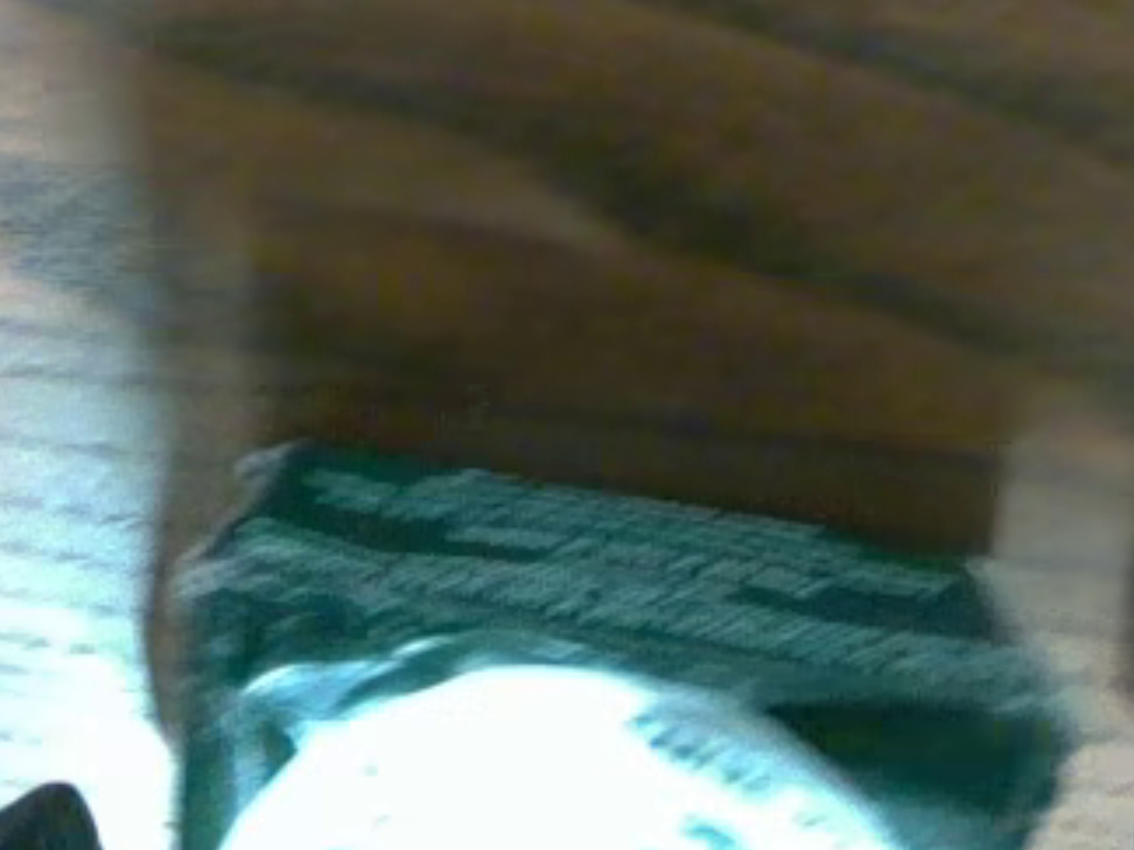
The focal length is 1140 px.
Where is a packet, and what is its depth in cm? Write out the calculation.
Position in the image: (628, 746)
Edge pixels: (183, 764), (1058, 764)
Apparent span = 1058 − 183 = 875 px
Actual span ≈ 6.3 cm
Depth = focal length × actual span / apparent span = 1140 × 6.3 / 875 = 8.2 cm
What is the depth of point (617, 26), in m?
0.09
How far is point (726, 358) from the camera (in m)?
0.10
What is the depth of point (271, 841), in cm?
8.1
